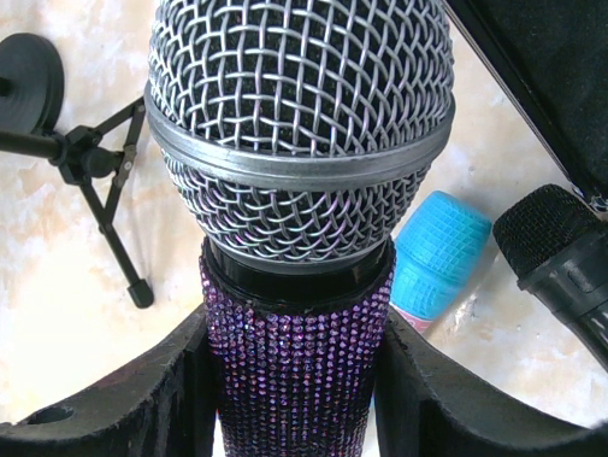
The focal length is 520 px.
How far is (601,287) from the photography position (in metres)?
0.222

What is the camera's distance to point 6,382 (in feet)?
1.643

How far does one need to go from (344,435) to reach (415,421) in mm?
36

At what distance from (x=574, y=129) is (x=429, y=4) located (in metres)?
0.147

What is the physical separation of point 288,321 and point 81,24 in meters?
0.466

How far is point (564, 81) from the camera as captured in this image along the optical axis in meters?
0.175

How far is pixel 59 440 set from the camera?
49 millimetres

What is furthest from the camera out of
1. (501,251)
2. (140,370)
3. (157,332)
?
(157,332)

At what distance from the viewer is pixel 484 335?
0.288m

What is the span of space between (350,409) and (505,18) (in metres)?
0.115

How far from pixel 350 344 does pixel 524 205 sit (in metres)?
0.179

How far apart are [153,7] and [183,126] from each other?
402 millimetres

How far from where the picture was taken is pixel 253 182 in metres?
0.071

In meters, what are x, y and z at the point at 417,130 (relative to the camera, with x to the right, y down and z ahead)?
(0.016, -0.014, 0.075)

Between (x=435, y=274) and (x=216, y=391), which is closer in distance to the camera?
(x=216, y=391)

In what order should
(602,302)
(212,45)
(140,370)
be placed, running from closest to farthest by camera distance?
(212,45)
(140,370)
(602,302)

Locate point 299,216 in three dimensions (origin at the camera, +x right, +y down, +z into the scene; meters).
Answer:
(-0.001, -0.002, 0.076)

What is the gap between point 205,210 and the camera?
81mm

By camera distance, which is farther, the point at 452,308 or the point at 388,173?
the point at 452,308

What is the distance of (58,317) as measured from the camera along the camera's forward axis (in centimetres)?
46.6

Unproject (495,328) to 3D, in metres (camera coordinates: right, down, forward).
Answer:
(0.106, 0.055, 0.285)

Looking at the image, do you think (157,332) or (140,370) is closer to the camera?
(140,370)

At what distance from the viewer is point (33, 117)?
1.545ft
